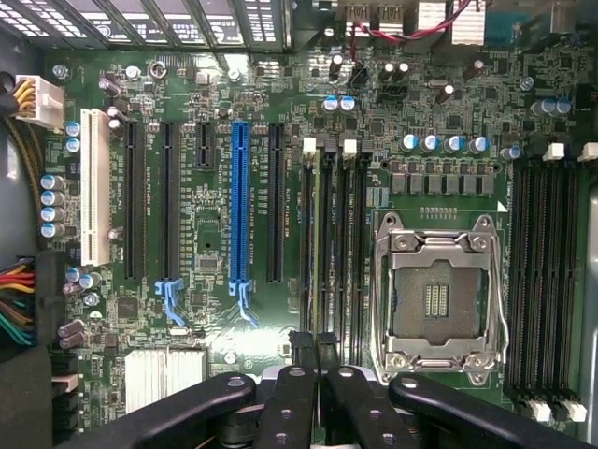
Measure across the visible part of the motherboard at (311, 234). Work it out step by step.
Real size ≈ 31.9 cm
Opposite edges: (49, 241), (584, 227)
Size in the image = √((584 - 49)² + (241 - 227)²) = 535 px
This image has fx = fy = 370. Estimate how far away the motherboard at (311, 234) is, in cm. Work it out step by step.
Depth = focal length × real size / size in the image = 370 × 31.9 / 535 = 22.1 cm
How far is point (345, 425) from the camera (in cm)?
8.8
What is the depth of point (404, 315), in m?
0.217
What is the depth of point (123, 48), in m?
0.209
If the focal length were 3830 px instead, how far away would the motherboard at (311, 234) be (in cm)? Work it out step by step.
Depth = focal length × real size / size in the image = 3830 × 31.9 / 535 = 228.4 cm
